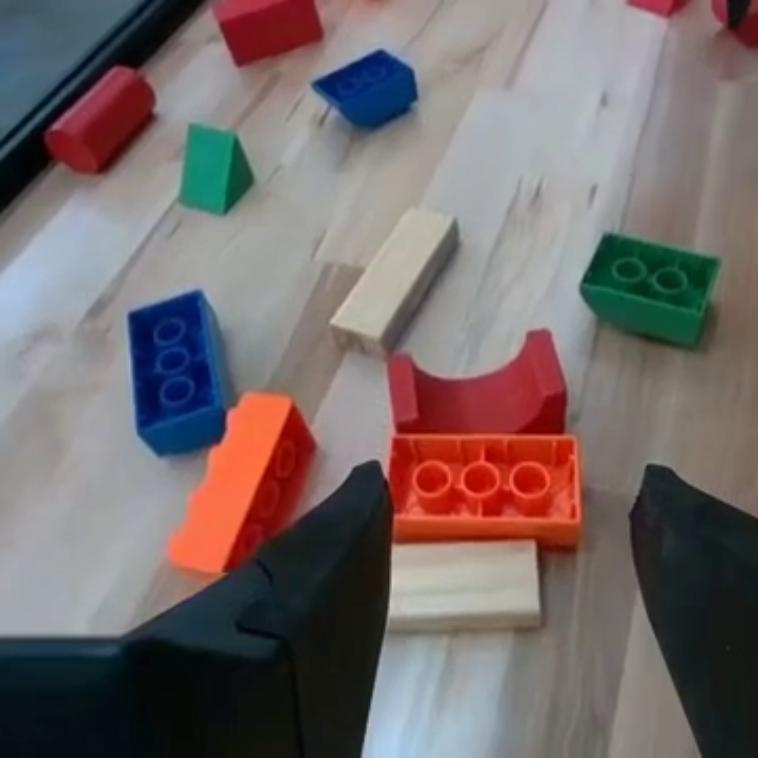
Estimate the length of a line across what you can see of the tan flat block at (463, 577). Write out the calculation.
Physical span: about 2.6 cm
Edges: (463, 545), (465, 631)
Span in pixels = sqrt((465 - 463)^2 + (631 - 545)^2) = 86 px
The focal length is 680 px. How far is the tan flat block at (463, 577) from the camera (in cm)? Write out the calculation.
Distance = focal length * physical span / span in pixels = 680 * 2.6 / 86 = 20.6 cm
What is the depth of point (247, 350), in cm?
29.4
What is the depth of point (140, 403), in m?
0.255
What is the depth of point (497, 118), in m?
0.370
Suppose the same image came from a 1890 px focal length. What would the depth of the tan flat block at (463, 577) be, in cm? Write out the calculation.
Distance = focal length * physical span / span in pixels = 1890 * 2.6 / 86 = 57.1 cm
